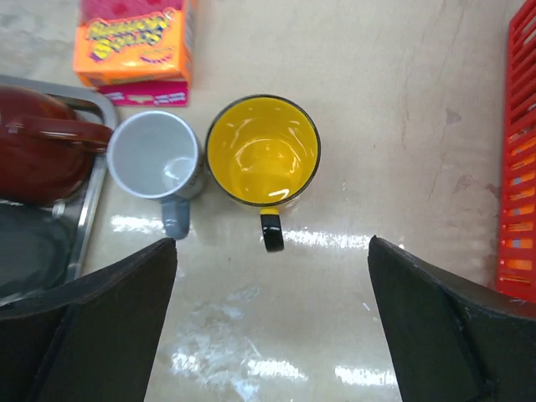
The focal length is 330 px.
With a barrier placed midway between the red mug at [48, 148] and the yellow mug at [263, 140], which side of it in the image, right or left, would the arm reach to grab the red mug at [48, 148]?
Left.

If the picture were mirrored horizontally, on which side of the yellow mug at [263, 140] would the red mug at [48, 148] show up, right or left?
Right.

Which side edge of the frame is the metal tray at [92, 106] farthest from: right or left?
Right.

